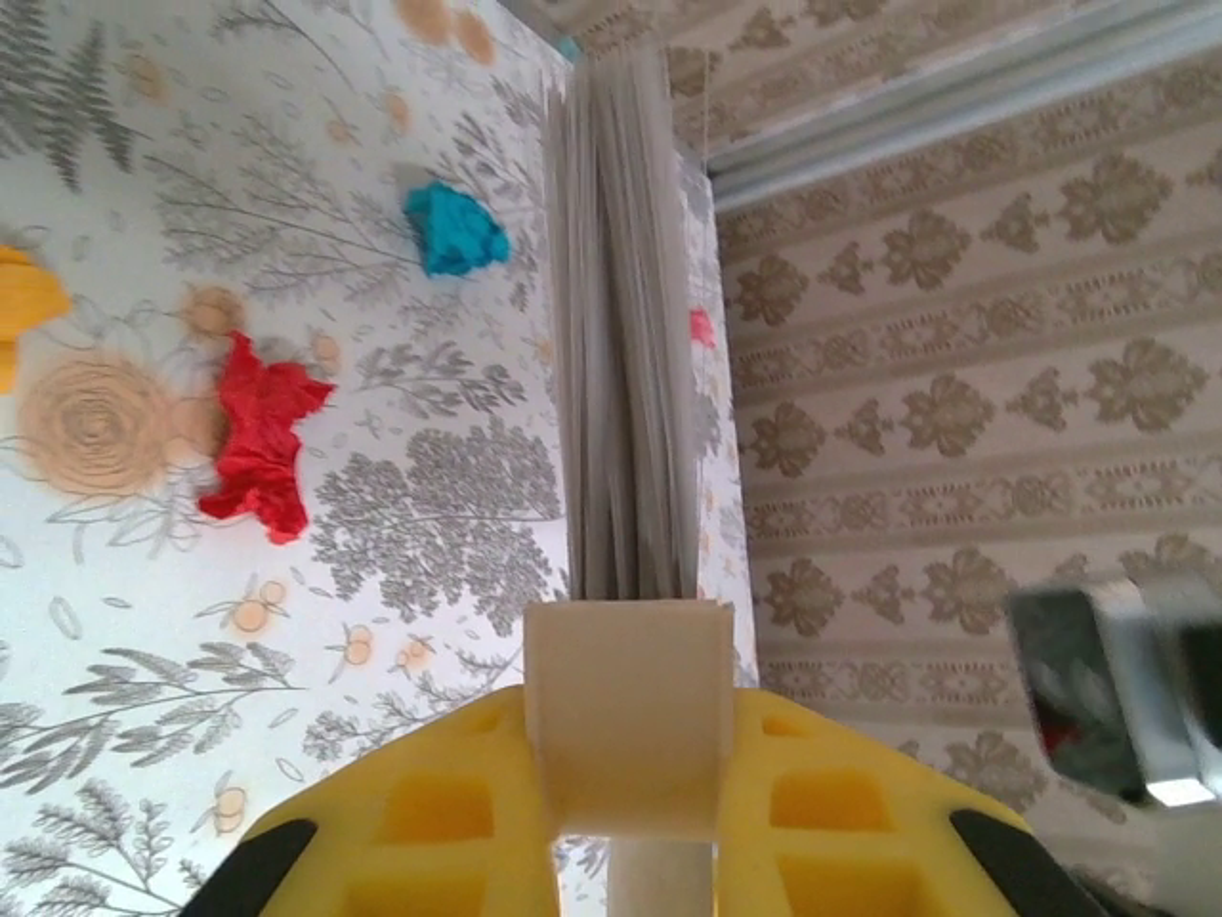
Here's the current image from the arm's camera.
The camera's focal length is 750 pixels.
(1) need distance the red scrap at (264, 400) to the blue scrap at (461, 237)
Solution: 13.8 centimeters
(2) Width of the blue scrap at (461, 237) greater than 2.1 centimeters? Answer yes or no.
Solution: yes
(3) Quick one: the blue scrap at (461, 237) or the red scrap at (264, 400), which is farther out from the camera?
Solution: the blue scrap
